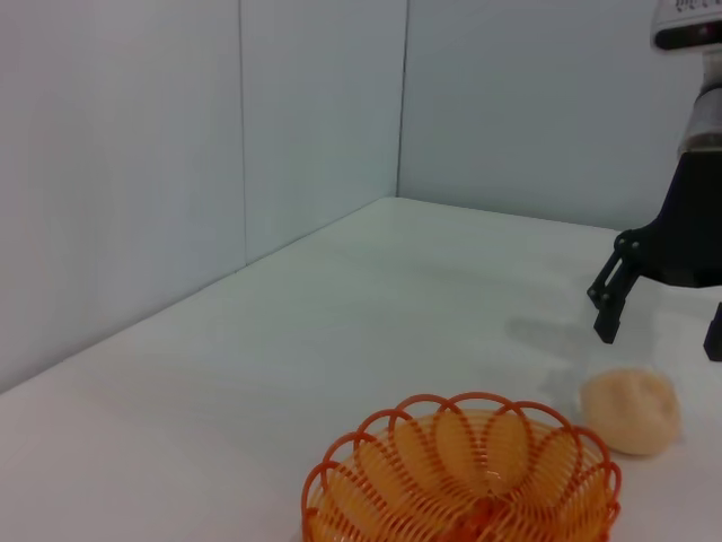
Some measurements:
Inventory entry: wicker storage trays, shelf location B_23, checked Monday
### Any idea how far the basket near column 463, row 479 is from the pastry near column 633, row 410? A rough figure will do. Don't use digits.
thirteen centimetres

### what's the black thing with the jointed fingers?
a robot gripper

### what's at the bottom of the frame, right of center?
a woven basket

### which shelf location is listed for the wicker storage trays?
The listed shelf location is B_23.

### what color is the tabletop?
The tabletop is white.

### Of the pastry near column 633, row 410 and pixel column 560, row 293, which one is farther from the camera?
pixel column 560, row 293

